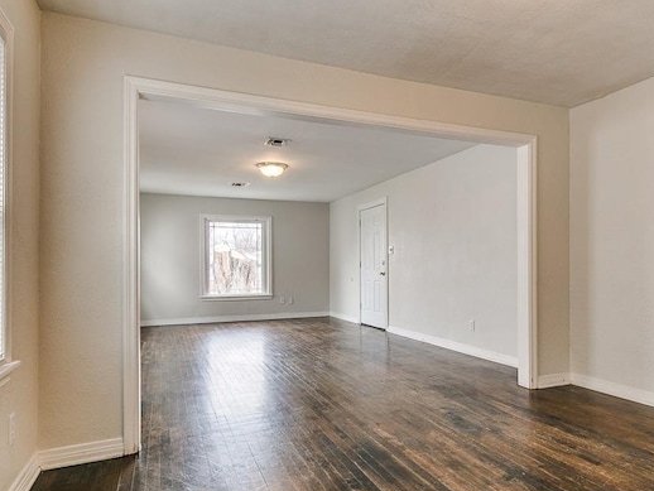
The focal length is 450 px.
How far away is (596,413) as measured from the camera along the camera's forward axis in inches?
123

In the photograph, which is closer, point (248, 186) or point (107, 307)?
point (107, 307)

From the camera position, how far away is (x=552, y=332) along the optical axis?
387 centimetres

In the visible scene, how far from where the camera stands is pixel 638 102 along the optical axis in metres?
3.44

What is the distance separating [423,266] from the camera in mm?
6210

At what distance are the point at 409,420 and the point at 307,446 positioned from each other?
2.62ft

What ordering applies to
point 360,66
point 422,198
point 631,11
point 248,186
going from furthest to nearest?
point 248,186 → point 422,198 → point 360,66 → point 631,11

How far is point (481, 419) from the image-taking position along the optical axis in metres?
3.03

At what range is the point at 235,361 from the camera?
16.6 feet

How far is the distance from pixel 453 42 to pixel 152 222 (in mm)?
7019

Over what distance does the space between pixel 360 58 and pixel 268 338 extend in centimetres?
453

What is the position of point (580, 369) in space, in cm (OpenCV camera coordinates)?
(228, 111, 385)

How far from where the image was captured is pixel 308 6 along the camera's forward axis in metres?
2.50

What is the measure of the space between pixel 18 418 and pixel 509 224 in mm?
4323

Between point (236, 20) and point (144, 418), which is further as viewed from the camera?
point (144, 418)

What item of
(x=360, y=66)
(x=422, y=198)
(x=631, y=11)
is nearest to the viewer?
(x=631, y=11)

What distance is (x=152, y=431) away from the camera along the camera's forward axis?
297 cm

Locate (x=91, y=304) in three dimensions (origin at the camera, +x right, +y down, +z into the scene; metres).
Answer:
(-1.32, 0.34, 2.60)

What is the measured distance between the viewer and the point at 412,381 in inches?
160

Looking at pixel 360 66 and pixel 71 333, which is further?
pixel 360 66

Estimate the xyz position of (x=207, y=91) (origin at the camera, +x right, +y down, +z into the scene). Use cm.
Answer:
(-74, -97, 290)

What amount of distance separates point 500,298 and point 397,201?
2.68m

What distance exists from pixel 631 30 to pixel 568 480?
261 centimetres
